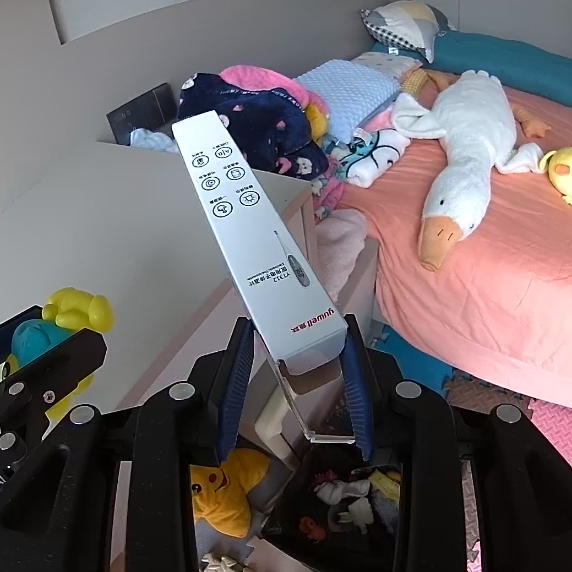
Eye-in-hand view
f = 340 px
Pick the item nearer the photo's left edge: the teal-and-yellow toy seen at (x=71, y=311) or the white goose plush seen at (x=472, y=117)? the teal-and-yellow toy
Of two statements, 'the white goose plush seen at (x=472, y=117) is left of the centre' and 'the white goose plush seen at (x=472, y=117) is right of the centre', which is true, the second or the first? the second
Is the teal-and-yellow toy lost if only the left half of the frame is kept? no
